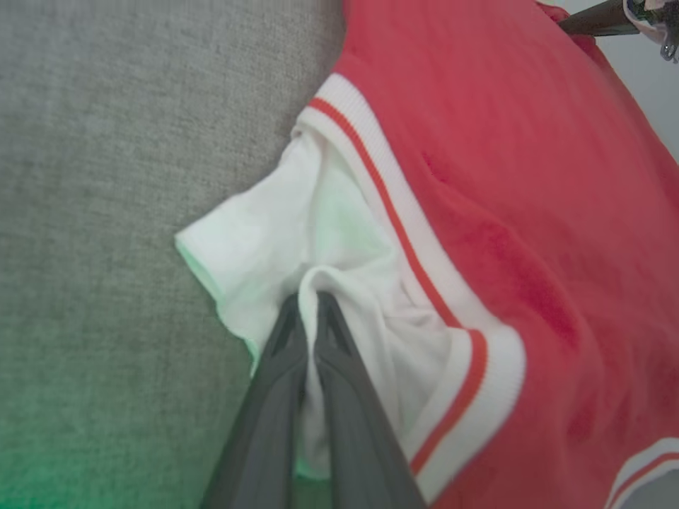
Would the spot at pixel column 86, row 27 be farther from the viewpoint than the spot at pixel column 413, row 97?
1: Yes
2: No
2

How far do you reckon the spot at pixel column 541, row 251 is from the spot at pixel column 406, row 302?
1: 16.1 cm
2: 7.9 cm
2

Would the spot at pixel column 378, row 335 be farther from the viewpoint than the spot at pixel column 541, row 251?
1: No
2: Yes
1

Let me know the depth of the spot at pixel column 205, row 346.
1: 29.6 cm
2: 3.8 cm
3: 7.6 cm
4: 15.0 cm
3

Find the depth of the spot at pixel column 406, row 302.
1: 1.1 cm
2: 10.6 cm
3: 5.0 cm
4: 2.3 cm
2

